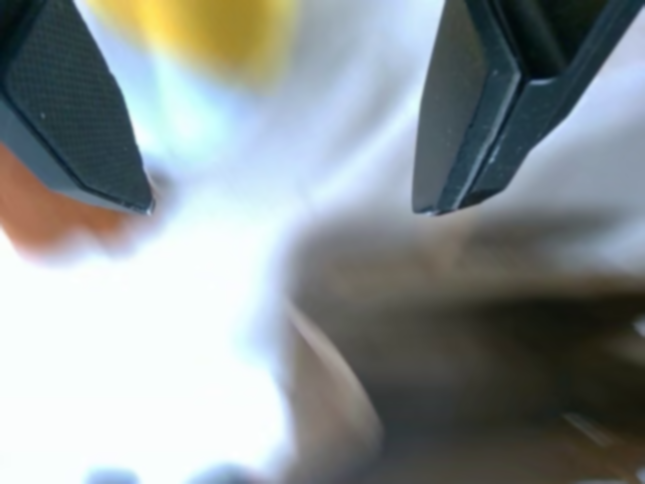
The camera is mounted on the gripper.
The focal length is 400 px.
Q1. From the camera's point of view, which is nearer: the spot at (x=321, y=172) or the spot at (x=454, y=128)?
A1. spot at (x=454, y=128)

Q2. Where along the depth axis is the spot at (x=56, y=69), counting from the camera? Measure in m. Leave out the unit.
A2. 0.066

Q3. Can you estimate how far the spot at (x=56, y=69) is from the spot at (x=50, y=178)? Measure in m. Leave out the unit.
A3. 0.019

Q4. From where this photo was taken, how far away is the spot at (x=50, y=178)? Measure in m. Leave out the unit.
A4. 0.073

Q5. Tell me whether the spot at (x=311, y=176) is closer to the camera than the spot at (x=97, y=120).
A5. no

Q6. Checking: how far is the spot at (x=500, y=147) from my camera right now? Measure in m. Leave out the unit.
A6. 0.064

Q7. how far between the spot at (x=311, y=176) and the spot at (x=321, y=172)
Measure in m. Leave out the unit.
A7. 0.005

